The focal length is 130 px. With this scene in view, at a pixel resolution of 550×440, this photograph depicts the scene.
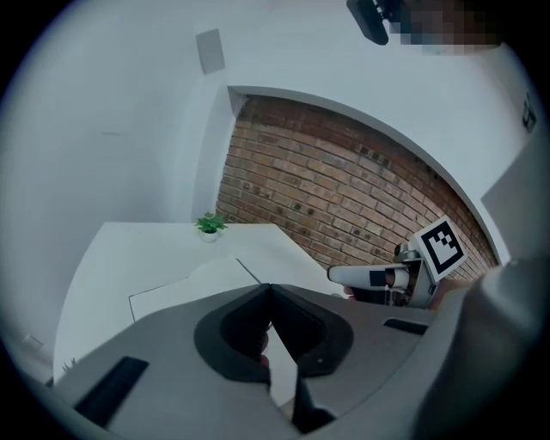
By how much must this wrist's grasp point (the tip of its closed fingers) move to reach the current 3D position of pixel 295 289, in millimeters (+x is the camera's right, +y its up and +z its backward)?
(9, -2, 15)

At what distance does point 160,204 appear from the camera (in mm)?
560

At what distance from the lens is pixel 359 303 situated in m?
0.064

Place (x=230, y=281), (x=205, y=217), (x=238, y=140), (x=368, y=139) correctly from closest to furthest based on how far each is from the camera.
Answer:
(x=230, y=281), (x=205, y=217), (x=368, y=139), (x=238, y=140)

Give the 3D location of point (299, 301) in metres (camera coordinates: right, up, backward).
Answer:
(0.017, -0.053, -0.075)

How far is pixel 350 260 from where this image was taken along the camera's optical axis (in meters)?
0.711

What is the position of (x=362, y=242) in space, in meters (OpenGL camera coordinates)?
(0.517, -0.134, -0.665)

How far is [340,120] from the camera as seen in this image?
526mm

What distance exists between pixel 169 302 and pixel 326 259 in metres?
0.778

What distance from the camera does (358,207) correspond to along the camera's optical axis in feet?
2.046

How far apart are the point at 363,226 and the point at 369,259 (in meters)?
0.228

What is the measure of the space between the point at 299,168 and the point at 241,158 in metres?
0.348

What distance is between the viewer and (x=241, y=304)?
2.76 inches

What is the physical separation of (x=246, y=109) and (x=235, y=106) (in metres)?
0.069

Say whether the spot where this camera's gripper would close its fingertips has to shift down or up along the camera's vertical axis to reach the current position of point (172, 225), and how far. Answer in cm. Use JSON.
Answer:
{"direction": "up", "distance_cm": 3.2}

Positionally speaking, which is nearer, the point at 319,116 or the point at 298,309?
the point at 298,309

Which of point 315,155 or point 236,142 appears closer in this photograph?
point 315,155

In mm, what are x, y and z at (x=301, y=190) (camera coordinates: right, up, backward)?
(147, 160, -679)

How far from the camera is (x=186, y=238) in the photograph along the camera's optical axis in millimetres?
393

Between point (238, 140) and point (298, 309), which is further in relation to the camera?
point (238, 140)

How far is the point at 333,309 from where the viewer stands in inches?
2.46

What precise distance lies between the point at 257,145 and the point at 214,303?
2.513 ft

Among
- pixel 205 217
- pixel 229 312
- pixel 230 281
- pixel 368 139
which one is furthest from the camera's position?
pixel 368 139

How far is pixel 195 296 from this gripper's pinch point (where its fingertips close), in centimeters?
25.1

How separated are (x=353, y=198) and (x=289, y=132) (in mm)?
489

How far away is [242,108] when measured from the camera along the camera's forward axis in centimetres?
62.2

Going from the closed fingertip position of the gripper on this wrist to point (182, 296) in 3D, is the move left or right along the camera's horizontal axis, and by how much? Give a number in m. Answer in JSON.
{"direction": "left", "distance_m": 0.207}
